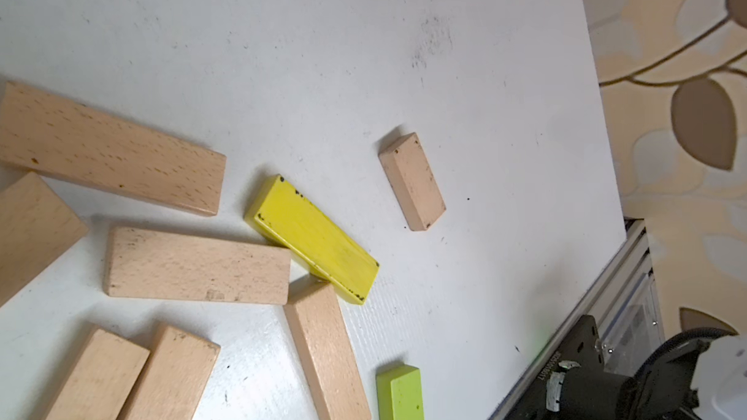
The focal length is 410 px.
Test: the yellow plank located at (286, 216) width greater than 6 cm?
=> No
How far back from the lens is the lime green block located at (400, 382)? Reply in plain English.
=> Relative to the camera, the lime green block located at (400, 382) sits at a depth of 27.2 cm.
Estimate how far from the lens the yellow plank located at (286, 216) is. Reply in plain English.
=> The depth of the yellow plank located at (286, 216) is 22.3 cm.
